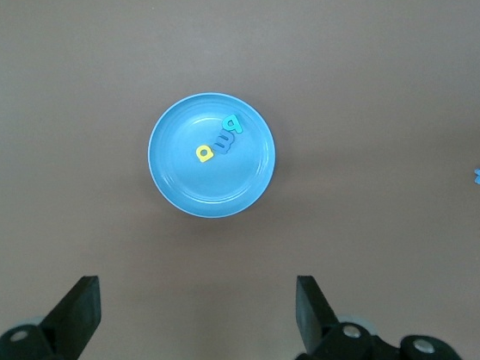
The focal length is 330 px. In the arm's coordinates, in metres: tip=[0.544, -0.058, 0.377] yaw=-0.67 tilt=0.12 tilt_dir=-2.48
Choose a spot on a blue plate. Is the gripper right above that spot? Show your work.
Blue plate: pixel (216, 187)
Going straight down, the gripper lands at: (220, 148)
Offset right in the picture ≈ -0.008 m
Offset up in the picture ≈ -0.064 m
Picture right, in the arm's axes = (cos(yaw), sin(yaw)) = (cos(-0.67), sin(-0.67)) = (0.784, -0.621)
Picture up, in the arm's axes = (-sin(yaw), cos(yaw)) = (0.621, 0.784)
Move = offset right * picture right + offset up * picture up = -0.008 * (0.784, -0.621) + (-0.064) * (0.621, 0.784) = (-0.046, -0.045) m
Goal = tip + move = (0.544, -0.058) + (-0.046, -0.045) = (0.498, -0.103) m
Length of the move = sqrt((-0.046)^2 + (-0.045)^2) = 0.064 m
Lined up (within 0.02 m)? 0.064 >= 0.02, so no
